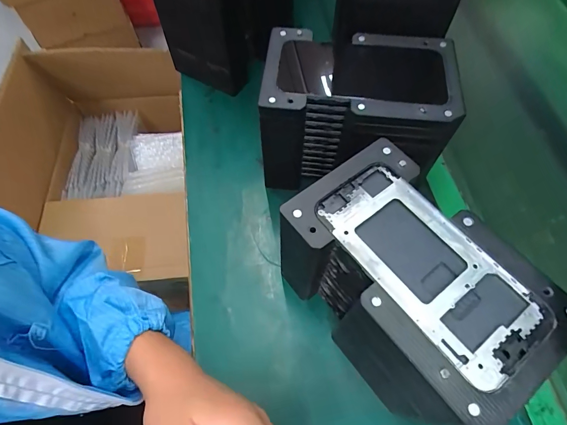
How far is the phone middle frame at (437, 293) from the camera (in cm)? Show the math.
Opposite edges: (345, 183), (521, 361)
Physical span ≈ 17.4 cm
Apparent span = √((521 − 345)² + (361 − 183)²) = 250 px
Focal length ≈ 350 px
Distance = focal length × physical span ÷ apparent span = 350 × 17.4 ÷ 250 = 24.4 cm
